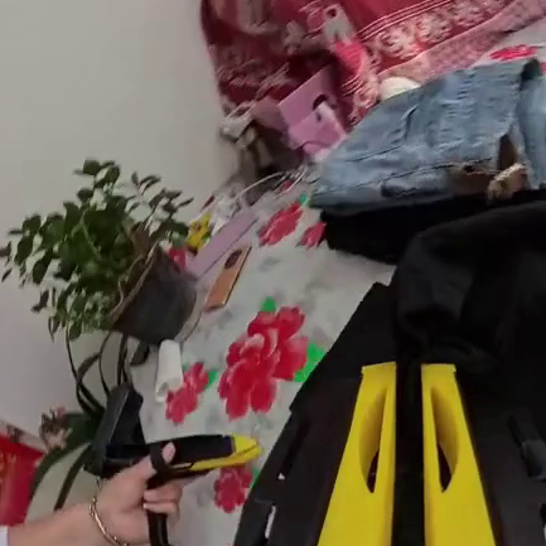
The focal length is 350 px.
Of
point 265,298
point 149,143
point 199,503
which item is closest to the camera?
point 199,503

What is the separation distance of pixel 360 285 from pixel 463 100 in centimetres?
35.0

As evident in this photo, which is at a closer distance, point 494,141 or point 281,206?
point 494,141

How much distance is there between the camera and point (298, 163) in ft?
3.99

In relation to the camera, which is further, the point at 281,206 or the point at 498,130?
the point at 281,206

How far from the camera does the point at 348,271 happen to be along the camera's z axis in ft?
2.16

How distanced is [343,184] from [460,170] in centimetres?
21.6

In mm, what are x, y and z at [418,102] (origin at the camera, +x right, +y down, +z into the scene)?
(234, -320, 589)

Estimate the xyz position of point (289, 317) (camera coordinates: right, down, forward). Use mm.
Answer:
(31, 84, 697)

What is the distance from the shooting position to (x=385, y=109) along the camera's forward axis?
2.190 ft

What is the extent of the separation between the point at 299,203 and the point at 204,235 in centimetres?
41.1

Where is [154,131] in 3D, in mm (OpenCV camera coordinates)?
(-504, -589, 1455)

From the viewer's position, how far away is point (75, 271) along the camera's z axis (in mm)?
898

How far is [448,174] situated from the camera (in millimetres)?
447

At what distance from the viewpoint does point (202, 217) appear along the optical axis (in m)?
1.39

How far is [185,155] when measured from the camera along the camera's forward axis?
1.51 metres

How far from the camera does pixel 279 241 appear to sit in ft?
3.11

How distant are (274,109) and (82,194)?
63.6 centimetres

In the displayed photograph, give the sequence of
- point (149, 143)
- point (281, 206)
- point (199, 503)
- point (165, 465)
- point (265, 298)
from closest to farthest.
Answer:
1. point (165, 465)
2. point (199, 503)
3. point (265, 298)
4. point (281, 206)
5. point (149, 143)

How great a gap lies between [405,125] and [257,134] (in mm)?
853

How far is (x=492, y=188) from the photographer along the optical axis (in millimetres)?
378

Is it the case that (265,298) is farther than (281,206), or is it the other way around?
(281,206)

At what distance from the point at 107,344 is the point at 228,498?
1112mm
